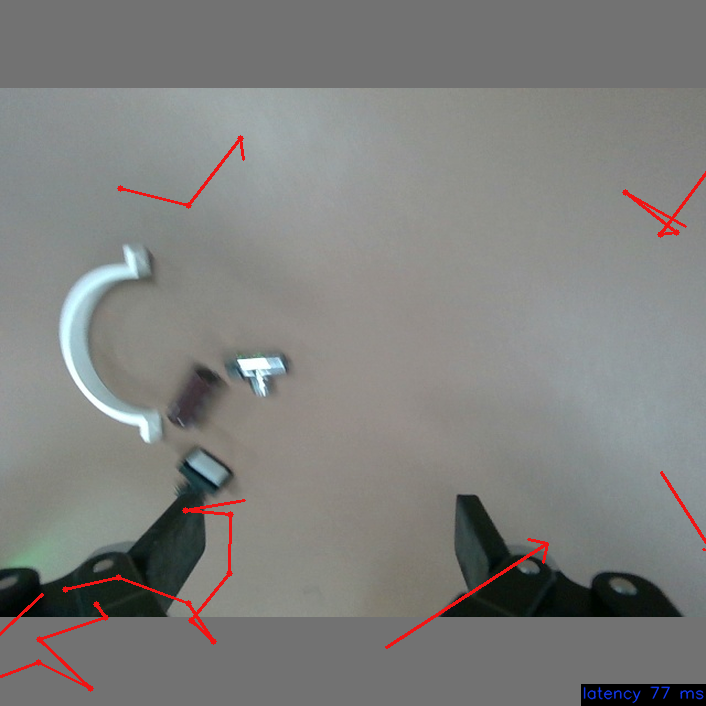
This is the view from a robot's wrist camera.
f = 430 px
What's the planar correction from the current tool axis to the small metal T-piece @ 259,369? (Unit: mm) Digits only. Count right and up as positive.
[-85, +28]

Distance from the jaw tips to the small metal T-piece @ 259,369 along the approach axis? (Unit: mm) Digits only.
258

